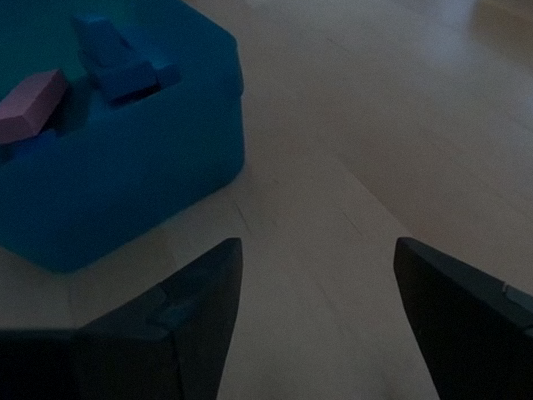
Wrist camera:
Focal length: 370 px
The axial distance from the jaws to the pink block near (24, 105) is 111 mm.
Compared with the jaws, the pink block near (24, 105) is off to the left.
